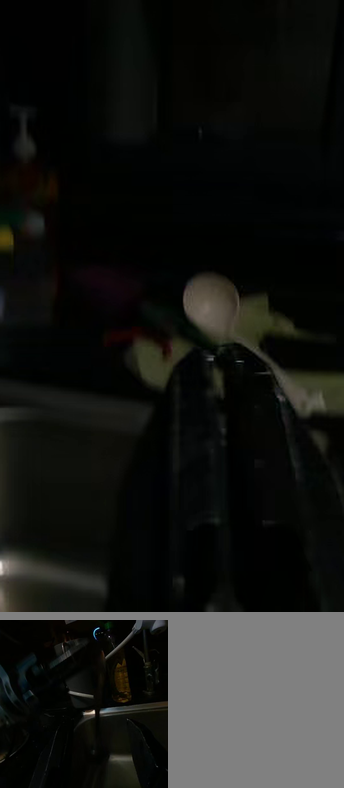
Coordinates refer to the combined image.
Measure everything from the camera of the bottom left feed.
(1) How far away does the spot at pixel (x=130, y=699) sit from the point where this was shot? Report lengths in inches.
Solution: ~18.6 inches.
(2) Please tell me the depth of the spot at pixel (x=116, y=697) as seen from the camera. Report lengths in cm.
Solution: ~50.0 centimeters.
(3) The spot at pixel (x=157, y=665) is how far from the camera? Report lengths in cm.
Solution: ~41.3 centimeters.
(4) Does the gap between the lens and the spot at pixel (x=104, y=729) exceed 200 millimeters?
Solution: Yes.
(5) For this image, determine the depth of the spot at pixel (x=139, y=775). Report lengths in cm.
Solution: ~8.2 centimeters.
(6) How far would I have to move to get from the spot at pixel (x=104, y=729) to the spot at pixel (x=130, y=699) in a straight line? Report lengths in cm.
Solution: ~13.5 centimeters.
